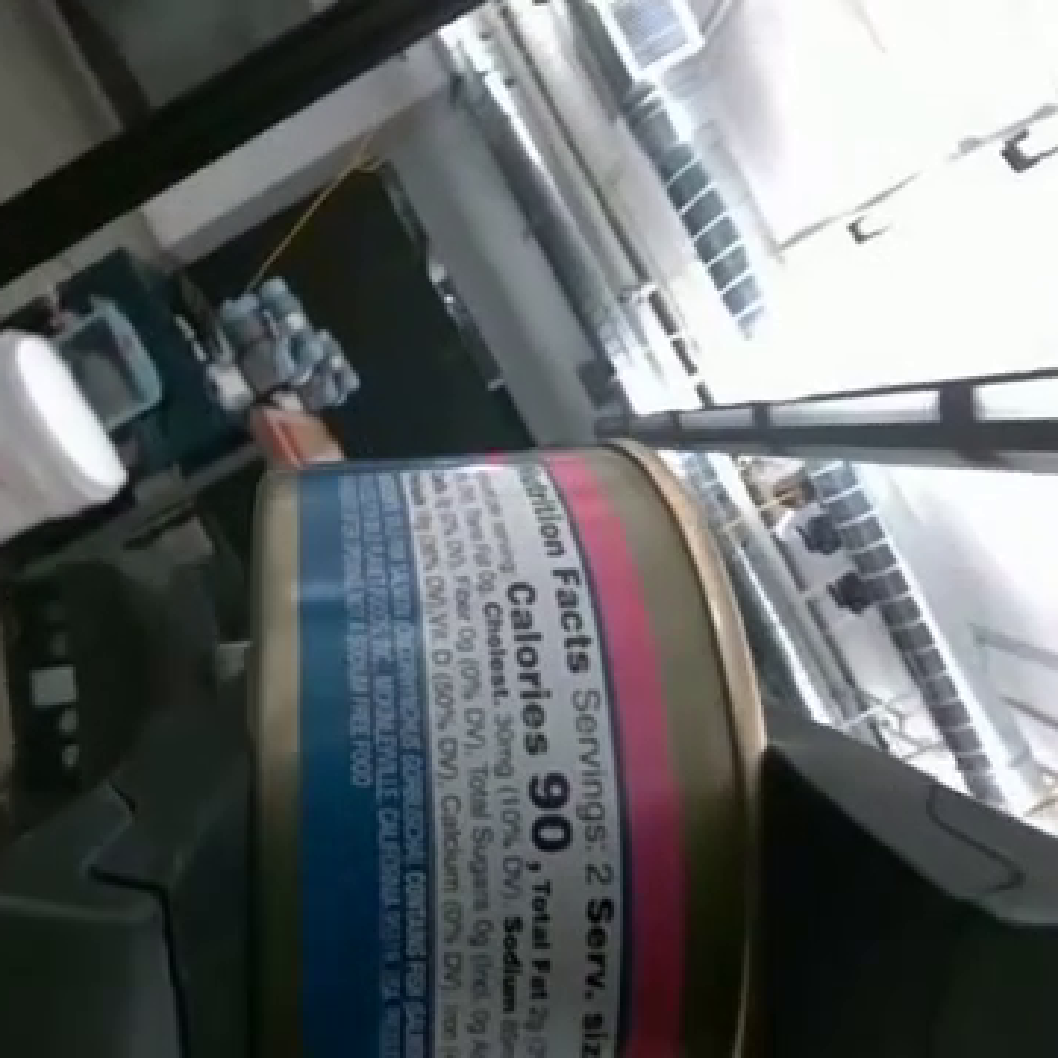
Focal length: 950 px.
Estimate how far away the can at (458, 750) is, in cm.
7.7
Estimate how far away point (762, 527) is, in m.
4.686
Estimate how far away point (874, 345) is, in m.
4.106
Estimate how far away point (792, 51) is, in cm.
371.9
